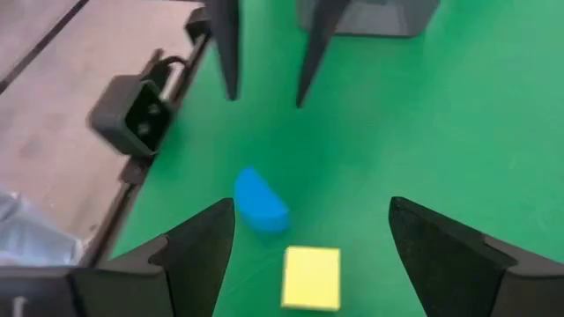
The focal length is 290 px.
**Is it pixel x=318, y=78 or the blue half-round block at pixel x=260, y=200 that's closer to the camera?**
the blue half-round block at pixel x=260, y=200

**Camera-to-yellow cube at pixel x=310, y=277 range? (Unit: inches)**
about 6.3 inches

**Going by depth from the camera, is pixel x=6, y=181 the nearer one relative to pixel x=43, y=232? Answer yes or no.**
no

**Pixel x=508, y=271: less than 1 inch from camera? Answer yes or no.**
no

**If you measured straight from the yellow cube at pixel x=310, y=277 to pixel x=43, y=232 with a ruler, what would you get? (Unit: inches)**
about 43.2 inches

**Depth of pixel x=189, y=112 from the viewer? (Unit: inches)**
about 9.6 inches

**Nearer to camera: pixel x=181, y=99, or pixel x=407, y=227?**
pixel x=407, y=227

